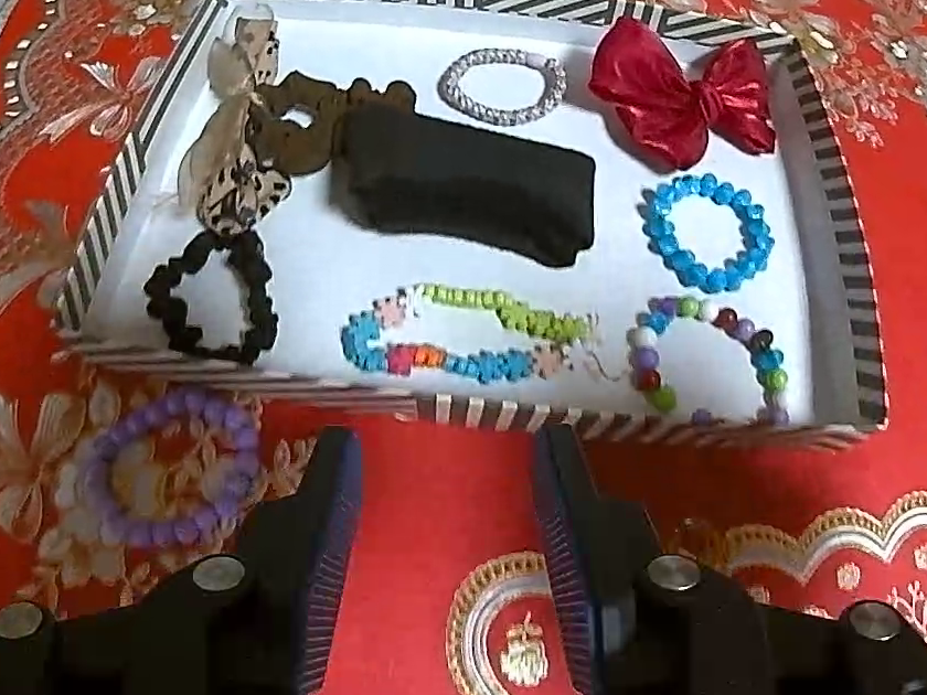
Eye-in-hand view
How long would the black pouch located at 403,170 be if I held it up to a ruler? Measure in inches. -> 4.4 inches
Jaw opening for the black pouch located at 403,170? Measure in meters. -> 0.048 meters
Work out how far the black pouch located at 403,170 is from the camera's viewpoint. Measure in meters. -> 0.268 meters
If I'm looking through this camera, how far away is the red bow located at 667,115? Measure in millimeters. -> 317 millimeters
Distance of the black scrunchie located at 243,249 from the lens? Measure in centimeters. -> 27.4 centimeters
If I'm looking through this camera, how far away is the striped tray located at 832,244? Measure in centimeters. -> 28.2 centimeters
